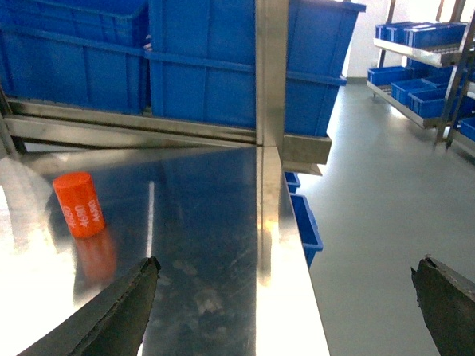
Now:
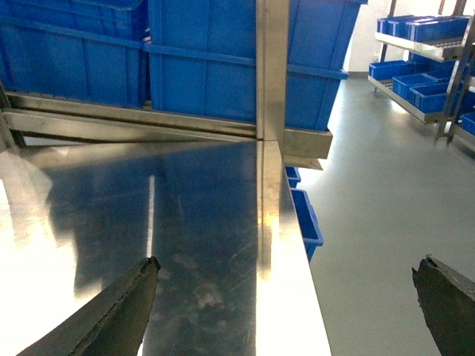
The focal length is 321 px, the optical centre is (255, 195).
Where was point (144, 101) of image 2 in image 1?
[145, 107]
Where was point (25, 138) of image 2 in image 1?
[25, 144]
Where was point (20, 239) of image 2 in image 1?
[20, 245]
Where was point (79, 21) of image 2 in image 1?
[80, 28]
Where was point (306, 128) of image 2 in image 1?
[305, 134]
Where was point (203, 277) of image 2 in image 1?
[203, 283]
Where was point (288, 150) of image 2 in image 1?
[287, 155]
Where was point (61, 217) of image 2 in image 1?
[61, 223]
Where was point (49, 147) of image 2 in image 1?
[50, 153]
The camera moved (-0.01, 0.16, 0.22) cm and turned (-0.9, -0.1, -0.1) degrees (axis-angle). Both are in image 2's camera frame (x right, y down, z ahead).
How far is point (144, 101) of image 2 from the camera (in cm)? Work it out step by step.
Same point in image 1: (145, 107)
Lens distortion: small
Without the rotation = (145, 107) rotated by (0.9, 0.1, 0.1) degrees = (145, 101)
Disparity in x = 145 - 144 = 1 px, too small to triangulate
Depth by eye ≈ 86.5 cm
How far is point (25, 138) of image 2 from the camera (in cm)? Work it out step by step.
Same point in image 1: (25, 144)
Lens distortion: small
Without the rotation = (25, 144) rotated by (0.9, 0.1, 0.1) degrees = (25, 138)
Disparity in x = 25 - 25 = 0 px, too small to triangulate
Depth by eye ≈ 77.0 cm
